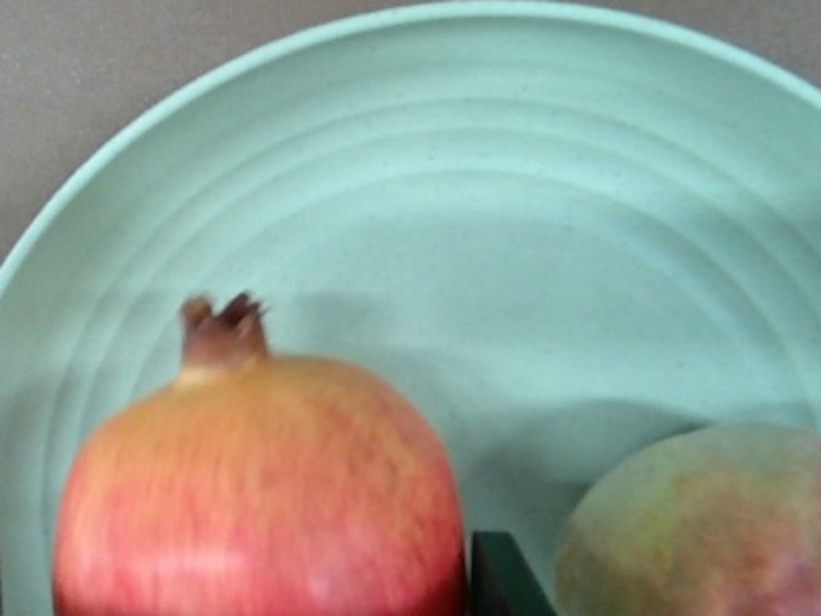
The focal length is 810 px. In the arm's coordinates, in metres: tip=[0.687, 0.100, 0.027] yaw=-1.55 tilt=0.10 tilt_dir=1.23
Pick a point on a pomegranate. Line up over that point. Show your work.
Pomegranate: pixel (258, 556)
Going straight down, the gripper lands at: (241, 549)
Offset right in the picture ≈ 0.010 m
Offset up in the picture ≈ 0.020 m
Picture right, in the arm's axes = (cos(yaw), sin(yaw)) = (cos(-1.55), sin(-1.55)) = (0.021, -1.000)
Picture up, in the arm's axes = (-sin(yaw), cos(yaw)) = (1.000, 0.021)
Move = offset right × picture right + offset up × picture up = 0.010 × (0.021, -1.000) + 0.020 × (1.000, 0.021) = (0.020, -0.010) m
Target = tip + move = (0.687, 0.100) + (0.020, -0.010) = (0.707, 0.090) m
Distance to move = √(0.020² + (-0.010)²) = 0.022 m
Lined up before moving (within 0.02 m)? 0.022 ≥ 0.02, so no
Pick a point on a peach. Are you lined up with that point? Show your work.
Peach: pixel (761, 556)
Going straight down, the gripper lands at: (241, 549)
Offset right in the picture ≈ 0.086 m
Offset up in the picture ≈ 0.015 m
Picture right, in the arm's axes = (cos(yaw), sin(yaw)) = (cos(-1.55), sin(-1.55)) = (0.021, -1.000)
Picture up, in the arm's axes = (-sin(yaw), cos(yaw)) = (1.000, 0.021)
Move = offset right × picture right + offset up × picture up = 0.086 × (0.021, -1.000) + 0.015 × (1.000, 0.021) = (0.017, -0.086) m
Target = tip + move = (0.687, 0.100) + (0.017, -0.086) = (0.704, 0.014) m
Distance to move = √(0.017² + (-0.086)²) = 0.088 m
Lined up (within 0.02 m)? 0.088 ≥ 0.02, so no
